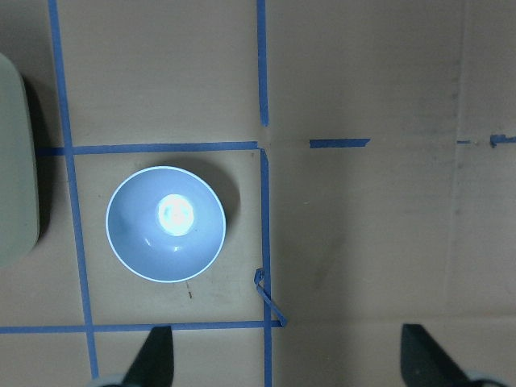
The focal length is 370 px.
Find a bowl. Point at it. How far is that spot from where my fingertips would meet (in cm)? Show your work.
Where the fingertips would meet: at (289, 328), depth ≈ 16.0 cm
Bowl: at (165, 218), depth ≈ 47.4 cm
Forward = object depth − fingertip depth = 47.4 − 16.0 = 31.4 cm
Right of the fingertips ≈ -13.3 cm
Down from the fingertips ≈ -2.6 cm
Distance = √(forward² + right² + down²) = √(31.4² + (-13.3)² + (-2.6)²) = 34.2 cm
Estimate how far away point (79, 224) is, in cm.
47.8
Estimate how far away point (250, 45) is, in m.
0.44
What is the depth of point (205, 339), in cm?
50.8
